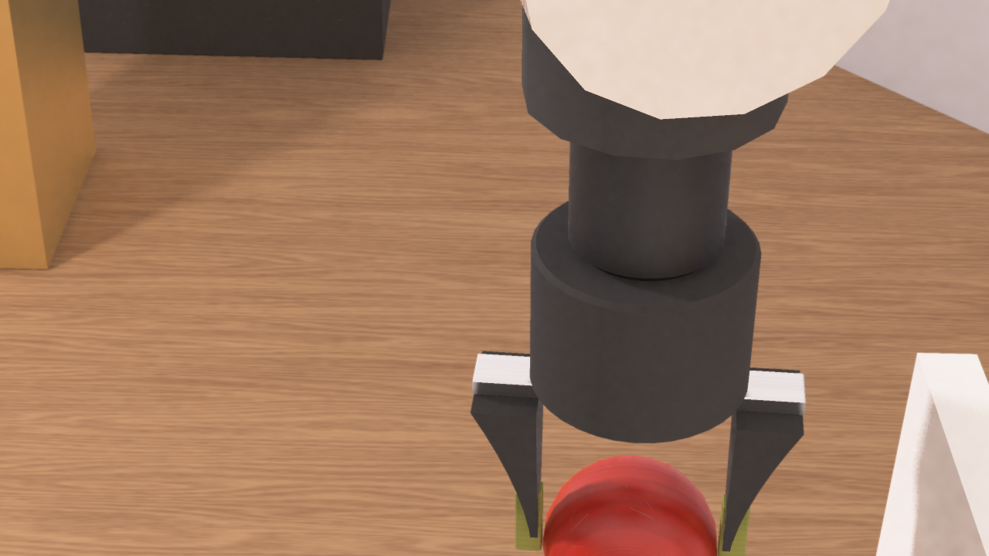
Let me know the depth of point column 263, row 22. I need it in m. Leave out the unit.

3.33

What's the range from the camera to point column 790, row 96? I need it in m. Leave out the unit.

3.29

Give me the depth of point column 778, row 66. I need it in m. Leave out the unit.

0.43

